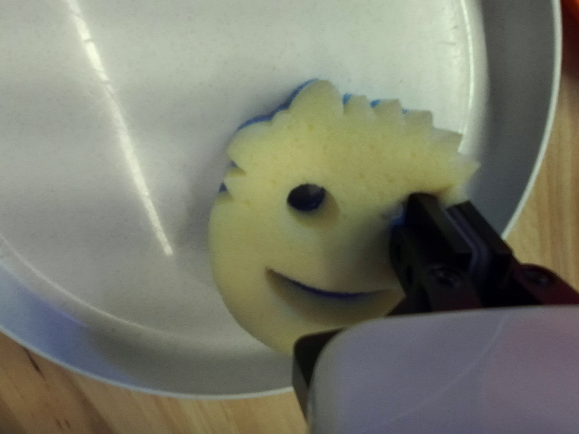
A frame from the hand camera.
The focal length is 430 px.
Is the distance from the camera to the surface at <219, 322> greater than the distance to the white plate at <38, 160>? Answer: Yes.
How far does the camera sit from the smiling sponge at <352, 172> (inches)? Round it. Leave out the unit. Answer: 6
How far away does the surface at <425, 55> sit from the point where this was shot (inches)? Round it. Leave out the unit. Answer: 7
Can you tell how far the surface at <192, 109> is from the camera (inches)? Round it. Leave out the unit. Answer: 7
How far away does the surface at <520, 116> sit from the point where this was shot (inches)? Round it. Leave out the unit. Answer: 7
